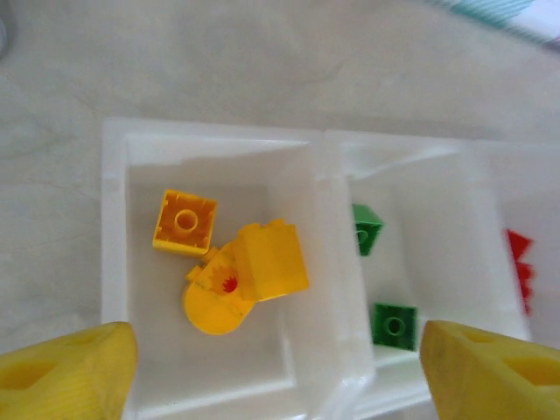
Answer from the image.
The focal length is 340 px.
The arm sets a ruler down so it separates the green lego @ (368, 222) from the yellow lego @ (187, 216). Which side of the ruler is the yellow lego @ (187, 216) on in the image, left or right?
left

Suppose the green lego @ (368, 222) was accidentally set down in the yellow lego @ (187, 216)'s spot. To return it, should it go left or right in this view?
right

